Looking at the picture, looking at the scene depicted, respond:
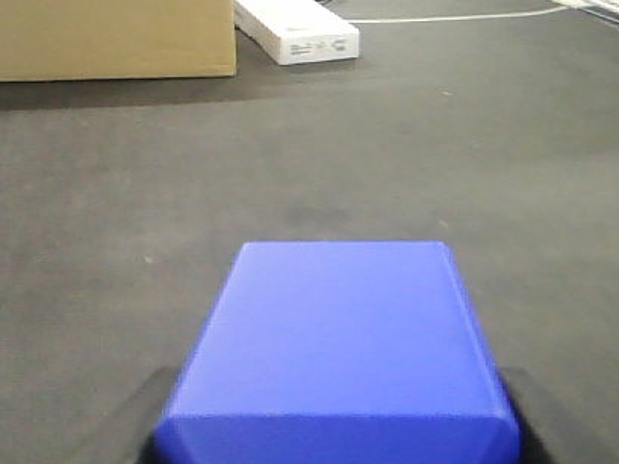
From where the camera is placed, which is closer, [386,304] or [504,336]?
[386,304]

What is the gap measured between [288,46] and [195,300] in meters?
0.678

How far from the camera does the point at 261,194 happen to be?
760 millimetres

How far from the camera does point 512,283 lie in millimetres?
605

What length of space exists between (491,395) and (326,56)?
44.98 inches

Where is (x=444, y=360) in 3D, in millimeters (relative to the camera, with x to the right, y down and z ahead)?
(19, 18, 102)

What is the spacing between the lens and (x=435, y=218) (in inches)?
27.87

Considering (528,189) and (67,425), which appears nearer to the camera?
(67,425)

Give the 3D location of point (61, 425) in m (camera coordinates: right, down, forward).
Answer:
(-0.152, 0.119, 0.469)

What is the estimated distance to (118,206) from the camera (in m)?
0.737

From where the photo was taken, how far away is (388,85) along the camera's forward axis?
3.588 feet

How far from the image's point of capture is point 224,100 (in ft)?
3.371

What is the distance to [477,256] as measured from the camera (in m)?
0.644

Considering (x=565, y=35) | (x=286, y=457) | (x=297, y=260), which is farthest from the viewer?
(x=565, y=35)

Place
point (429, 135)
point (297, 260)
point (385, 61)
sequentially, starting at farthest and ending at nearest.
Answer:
point (385, 61), point (429, 135), point (297, 260)

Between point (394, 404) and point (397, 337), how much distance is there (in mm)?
18

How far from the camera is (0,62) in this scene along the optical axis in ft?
3.496

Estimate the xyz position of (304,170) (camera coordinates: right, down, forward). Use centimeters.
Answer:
(-0.5, -6.8, 81.6)

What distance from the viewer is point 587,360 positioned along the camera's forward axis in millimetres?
516

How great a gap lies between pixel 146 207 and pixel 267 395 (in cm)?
65.7

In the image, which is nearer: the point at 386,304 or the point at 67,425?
the point at 386,304

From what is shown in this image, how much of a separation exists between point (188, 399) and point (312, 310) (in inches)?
1.12

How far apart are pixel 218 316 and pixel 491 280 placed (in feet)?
1.701
